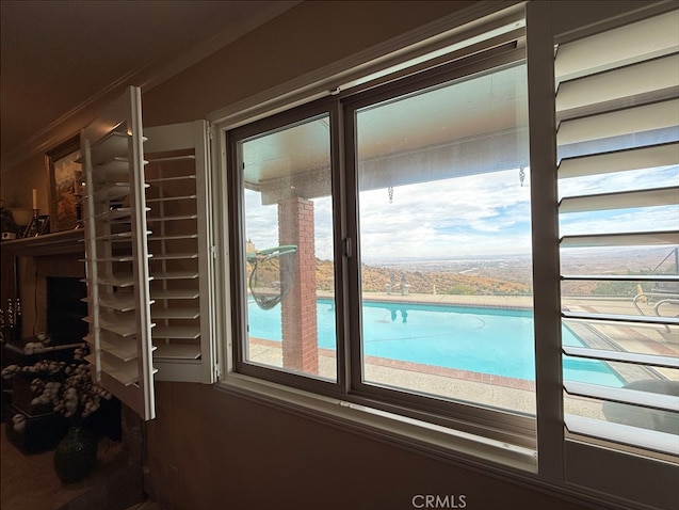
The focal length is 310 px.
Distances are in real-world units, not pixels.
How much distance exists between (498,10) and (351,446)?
4.65ft

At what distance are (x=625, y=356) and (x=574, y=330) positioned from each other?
11 centimetres

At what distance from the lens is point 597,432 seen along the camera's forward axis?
0.71 m

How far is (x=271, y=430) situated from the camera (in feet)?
4.37

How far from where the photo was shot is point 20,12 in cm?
130

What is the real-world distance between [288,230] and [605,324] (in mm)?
1158

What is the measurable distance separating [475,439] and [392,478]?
317mm

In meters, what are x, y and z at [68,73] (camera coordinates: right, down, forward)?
(-1.53, -1.02, 1.77)

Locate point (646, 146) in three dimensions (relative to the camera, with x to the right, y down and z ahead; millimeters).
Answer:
(653, -230, 668)

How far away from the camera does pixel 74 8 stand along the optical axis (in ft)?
4.20

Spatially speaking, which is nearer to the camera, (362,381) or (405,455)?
(405,455)

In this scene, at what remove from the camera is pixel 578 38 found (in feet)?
2.37

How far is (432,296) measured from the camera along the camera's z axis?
111cm

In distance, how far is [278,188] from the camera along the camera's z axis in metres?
1.49

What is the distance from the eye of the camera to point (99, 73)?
178 centimetres

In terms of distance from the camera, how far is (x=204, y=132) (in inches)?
56.2

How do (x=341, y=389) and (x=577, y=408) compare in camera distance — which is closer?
(x=577, y=408)

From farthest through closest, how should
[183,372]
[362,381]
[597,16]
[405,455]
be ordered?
[183,372] > [362,381] > [405,455] > [597,16]

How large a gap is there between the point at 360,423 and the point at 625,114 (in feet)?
3.70

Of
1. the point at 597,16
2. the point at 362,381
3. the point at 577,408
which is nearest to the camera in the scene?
the point at 597,16

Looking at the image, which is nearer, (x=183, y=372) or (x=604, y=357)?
(x=604, y=357)

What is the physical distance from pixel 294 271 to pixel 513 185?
0.92 m

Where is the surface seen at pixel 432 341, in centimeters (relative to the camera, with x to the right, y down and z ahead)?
(33, 31, 111)
